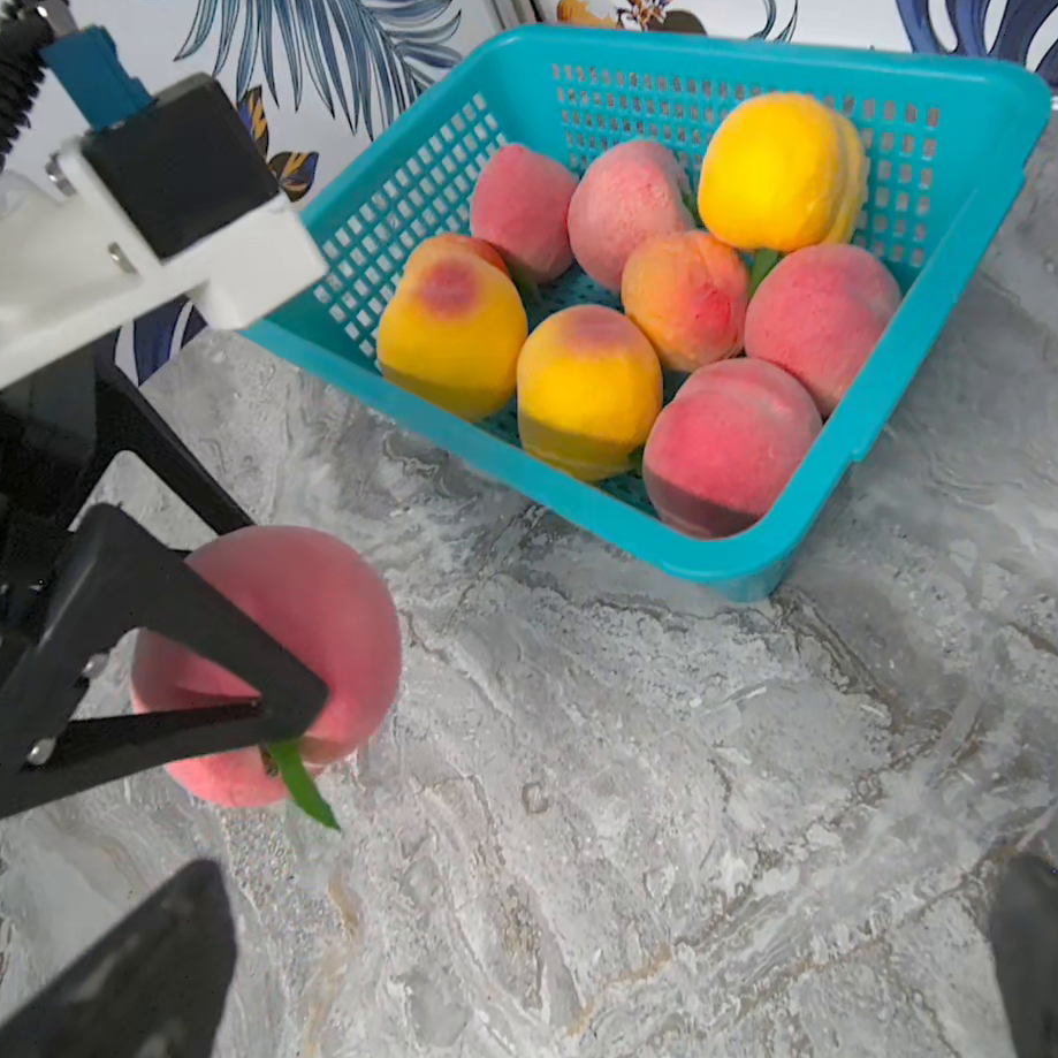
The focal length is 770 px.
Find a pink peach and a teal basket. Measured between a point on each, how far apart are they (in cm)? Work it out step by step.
Pink peach: at (626, 206), depth ≈ 42.4 cm
Teal basket: at (565, 91), depth ≈ 50.0 cm
Offset across the image ≈ 10.1 cm
Depth offset = 50.0 - 42.4 = 7.6 cm
Total distance = sqrt(offset across the image^2 + depth offset^2) = sqrt(10.1^2 + 7.6^2) = 12.6 cm
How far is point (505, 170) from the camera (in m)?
0.465
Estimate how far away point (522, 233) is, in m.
0.465
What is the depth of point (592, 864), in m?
0.307
